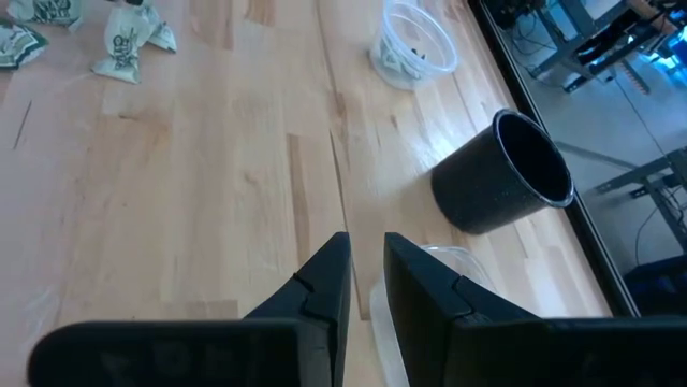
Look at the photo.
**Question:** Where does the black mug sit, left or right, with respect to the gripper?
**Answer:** Right.

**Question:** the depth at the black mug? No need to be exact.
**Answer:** Approx. 0.29 meters.

